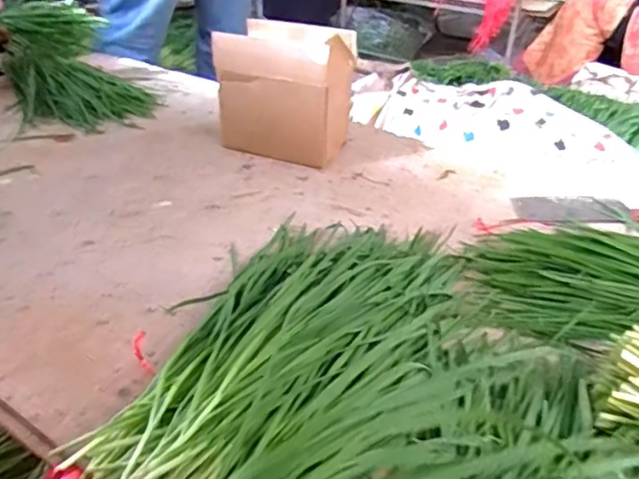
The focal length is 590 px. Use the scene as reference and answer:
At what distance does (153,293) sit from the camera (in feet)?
2.59

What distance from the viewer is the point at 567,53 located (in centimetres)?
221.4

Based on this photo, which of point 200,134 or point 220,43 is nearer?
point 220,43

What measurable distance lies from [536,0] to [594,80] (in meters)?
0.47

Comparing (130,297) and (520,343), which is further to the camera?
(130,297)

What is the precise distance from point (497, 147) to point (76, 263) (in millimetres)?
1101

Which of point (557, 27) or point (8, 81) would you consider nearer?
point (8, 81)

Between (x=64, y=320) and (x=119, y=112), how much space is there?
2.292 ft

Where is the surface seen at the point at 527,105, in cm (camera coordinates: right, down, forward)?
(59.5, -38.4, 170.1)

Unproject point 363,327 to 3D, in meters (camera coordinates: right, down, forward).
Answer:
(0.049, 0.097, 0.652)

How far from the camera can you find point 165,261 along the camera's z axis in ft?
2.80

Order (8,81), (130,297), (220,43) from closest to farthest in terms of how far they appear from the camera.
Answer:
(130,297) < (220,43) < (8,81)

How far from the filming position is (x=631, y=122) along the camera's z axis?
1.67 meters

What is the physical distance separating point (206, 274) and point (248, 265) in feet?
0.20

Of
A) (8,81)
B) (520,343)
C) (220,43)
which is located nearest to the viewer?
(520,343)

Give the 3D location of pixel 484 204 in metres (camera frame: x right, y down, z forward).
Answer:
(0.278, -0.058, 1.004)

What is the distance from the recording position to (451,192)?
3.387 ft

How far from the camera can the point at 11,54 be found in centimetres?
148.5

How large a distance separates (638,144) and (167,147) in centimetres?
123.3

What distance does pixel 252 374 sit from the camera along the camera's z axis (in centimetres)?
57.4

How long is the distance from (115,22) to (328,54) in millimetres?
899

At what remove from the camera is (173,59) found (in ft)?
7.49

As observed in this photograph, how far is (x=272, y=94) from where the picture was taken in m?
1.07
